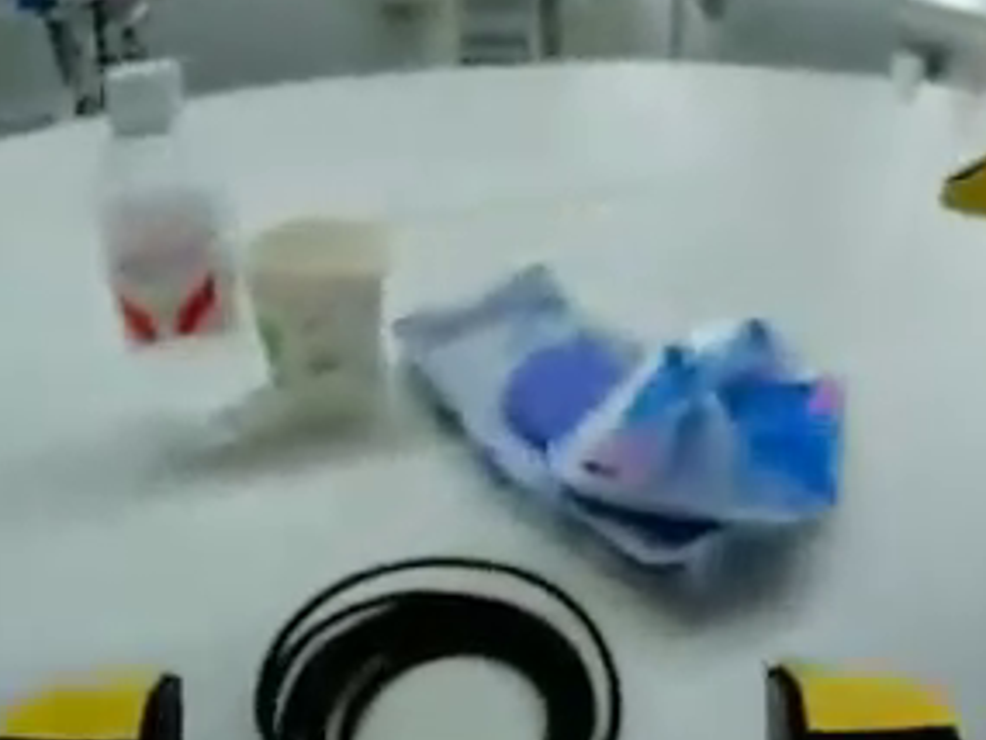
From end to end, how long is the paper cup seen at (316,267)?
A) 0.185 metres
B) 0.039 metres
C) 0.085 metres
C

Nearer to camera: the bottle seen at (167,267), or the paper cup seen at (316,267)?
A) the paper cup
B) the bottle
B

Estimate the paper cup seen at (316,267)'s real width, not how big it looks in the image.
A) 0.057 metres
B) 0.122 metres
A

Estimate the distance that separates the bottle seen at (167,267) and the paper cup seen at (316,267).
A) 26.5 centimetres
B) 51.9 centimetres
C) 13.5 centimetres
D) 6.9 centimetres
D

